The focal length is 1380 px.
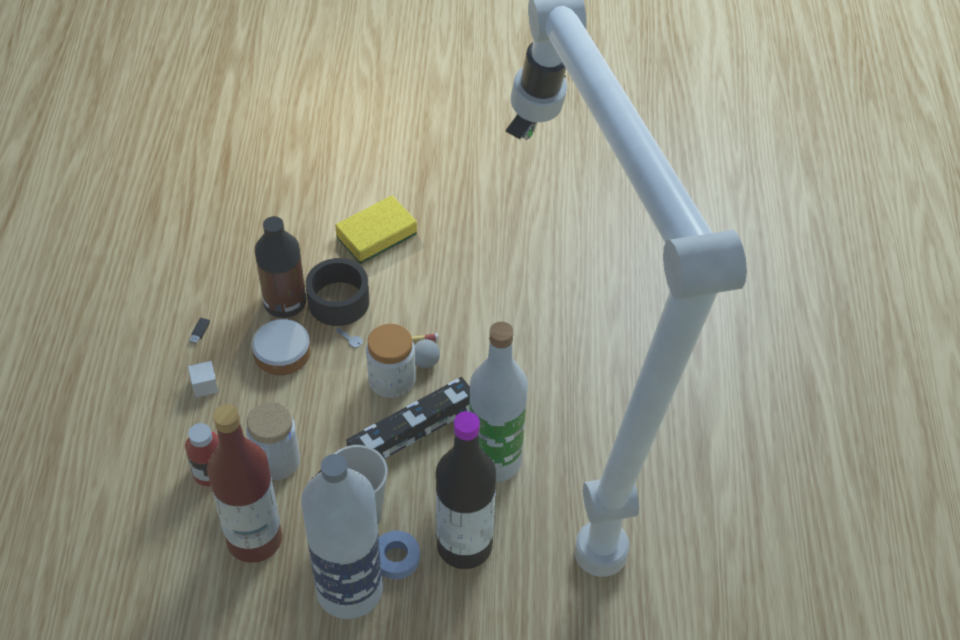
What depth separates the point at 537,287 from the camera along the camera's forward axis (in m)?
2.154

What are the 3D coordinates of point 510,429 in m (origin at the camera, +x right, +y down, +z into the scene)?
(0.041, 0.146, 1.839)

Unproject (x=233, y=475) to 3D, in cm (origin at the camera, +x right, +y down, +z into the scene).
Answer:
(-30.3, 19.1, 169.6)

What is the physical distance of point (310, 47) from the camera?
2.484 meters

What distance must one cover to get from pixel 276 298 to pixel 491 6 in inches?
31.68

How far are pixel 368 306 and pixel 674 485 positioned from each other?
543 millimetres

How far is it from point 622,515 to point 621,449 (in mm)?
193

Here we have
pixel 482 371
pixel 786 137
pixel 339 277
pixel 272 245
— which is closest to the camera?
pixel 482 371

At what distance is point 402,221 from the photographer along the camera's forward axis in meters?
2.191

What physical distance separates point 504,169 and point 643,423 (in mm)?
904

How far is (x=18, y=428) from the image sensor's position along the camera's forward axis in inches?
77.92

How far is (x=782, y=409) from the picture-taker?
6.633 ft

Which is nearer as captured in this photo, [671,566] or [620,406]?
[671,566]

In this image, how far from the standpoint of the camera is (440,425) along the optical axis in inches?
78.19

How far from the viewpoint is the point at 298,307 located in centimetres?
210.5

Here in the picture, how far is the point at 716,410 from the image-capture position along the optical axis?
2019 mm

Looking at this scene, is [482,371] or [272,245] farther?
[272,245]
